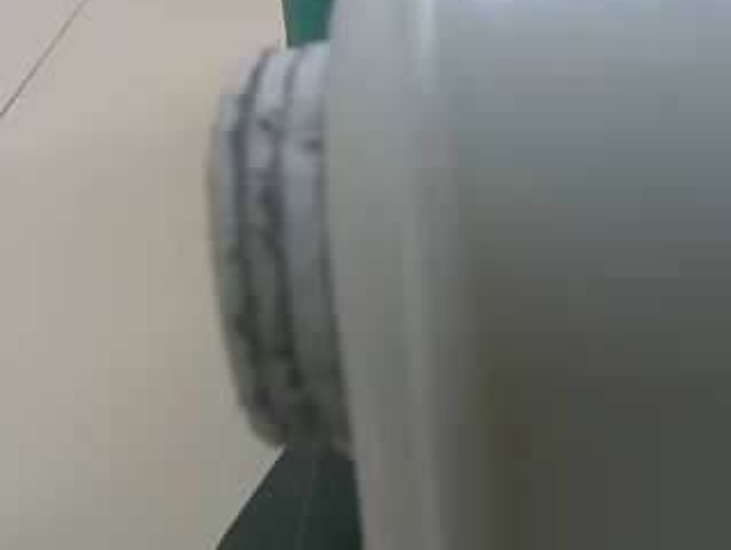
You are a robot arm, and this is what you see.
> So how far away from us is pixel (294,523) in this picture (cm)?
Pixel (294,523) sits about 6.8 cm away.
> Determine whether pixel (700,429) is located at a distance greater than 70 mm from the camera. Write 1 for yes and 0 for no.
0
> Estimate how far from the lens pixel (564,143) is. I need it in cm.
Looks like 5.1 cm.
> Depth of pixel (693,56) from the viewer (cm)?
The camera is 5.1 cm from pixel (693,56).
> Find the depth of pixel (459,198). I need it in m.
I'd say 0.051 m.
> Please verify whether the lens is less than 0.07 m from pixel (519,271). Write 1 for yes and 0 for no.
1
